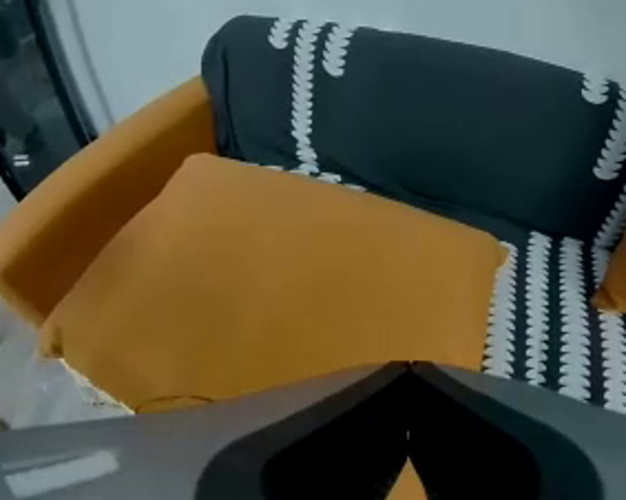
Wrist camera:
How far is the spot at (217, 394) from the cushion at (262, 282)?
113 mm
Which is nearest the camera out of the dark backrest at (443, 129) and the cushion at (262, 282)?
That would be the cushion.
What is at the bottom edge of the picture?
Grey and black gripper
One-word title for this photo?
Sofa
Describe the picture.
A gripper's view of a sofa with an orange arm, a large orange cushion on the seat, and a dark cover patterned with white stripes.
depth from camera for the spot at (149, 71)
934 mm.
